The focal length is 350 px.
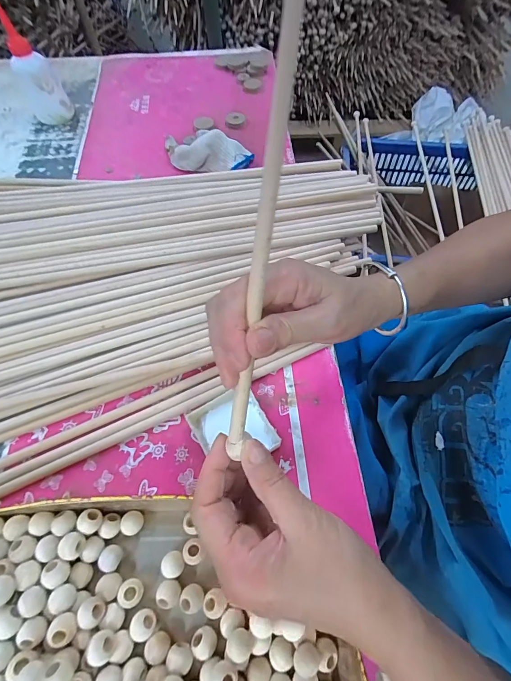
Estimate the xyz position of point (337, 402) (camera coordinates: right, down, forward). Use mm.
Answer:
(93, 65, 385)

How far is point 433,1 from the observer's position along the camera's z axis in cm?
103.1

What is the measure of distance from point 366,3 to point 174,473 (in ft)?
5.00

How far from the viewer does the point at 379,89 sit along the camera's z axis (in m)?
1.26

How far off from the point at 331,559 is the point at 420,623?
0.186 feet

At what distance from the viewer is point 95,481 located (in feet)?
1.23

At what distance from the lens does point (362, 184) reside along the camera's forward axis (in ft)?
1.49

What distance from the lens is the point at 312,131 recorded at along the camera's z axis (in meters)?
1.33

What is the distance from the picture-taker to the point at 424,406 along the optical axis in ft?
1.30

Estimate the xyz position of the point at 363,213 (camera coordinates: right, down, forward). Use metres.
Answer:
(0.147, -0.173, 0.444)

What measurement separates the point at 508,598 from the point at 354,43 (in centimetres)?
158.5

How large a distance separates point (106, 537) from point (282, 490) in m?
0.19

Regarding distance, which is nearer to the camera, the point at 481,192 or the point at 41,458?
the point at 41,458

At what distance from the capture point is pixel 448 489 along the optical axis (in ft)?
1.09

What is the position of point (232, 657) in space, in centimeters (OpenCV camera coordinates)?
(-1.3, 22.7, 28.0)

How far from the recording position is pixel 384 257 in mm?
761

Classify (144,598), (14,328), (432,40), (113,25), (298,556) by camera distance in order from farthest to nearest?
(113,25)
(432,40)
(14,328)
(144,598)
(298,556)

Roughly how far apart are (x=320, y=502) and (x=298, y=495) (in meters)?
0.14

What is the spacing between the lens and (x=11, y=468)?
1.251 ft

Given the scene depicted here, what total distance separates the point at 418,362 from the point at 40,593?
443 mm

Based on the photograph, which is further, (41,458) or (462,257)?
(41,458)

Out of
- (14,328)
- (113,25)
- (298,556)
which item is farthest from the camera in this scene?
(113,25)

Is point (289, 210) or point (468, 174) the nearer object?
point (289, 210)
